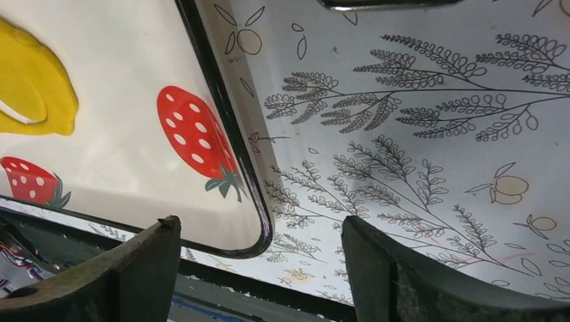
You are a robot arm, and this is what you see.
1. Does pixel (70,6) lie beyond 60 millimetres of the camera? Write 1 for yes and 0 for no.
1
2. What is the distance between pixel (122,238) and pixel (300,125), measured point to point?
226 millimetres
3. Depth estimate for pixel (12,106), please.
206 millimetres
